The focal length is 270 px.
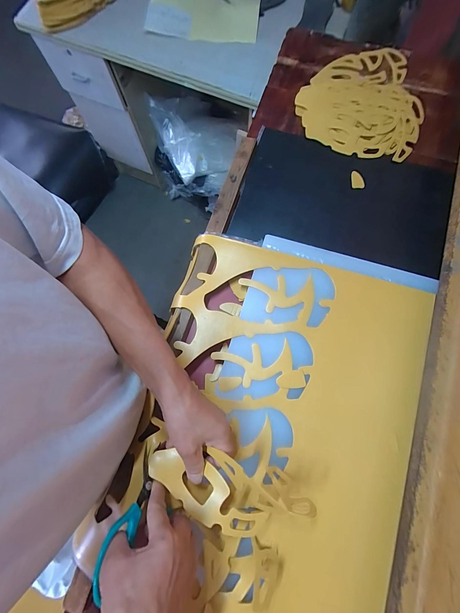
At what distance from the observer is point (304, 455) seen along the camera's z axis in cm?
40.6

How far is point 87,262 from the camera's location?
31.1 cm

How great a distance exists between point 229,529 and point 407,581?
228 mm

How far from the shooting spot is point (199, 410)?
33.5cm

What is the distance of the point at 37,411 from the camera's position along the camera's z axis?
22.8 centimetres

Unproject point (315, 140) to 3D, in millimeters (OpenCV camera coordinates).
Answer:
(186, -357, 582)

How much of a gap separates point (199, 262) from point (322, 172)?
32.1 cm

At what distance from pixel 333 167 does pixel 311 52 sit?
293 mm

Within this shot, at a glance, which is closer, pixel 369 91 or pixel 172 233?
pixel 369 91

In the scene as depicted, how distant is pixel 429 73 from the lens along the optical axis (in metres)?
0.60

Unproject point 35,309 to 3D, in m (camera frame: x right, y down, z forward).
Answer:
(-0.170, 0.003, 0.235)

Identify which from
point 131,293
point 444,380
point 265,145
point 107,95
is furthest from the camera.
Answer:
point 107,95

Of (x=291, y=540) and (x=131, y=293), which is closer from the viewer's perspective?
(x=131, y=293)

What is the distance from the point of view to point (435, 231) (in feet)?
1.63

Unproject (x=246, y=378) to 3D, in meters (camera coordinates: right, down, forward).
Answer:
(0.027, 0.120, 0.436)

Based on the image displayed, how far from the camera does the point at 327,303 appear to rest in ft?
1.51

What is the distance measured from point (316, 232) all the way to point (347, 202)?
85 mm

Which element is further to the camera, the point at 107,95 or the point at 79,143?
the point at 79,143

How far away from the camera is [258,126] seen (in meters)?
0.61

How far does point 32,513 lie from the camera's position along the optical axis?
0.702 feet

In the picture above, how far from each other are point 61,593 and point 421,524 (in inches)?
32.20

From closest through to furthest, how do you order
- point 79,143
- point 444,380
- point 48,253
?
point 48,253 < point 444,380 < point 79,143

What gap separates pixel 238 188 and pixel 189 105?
3.248 ft
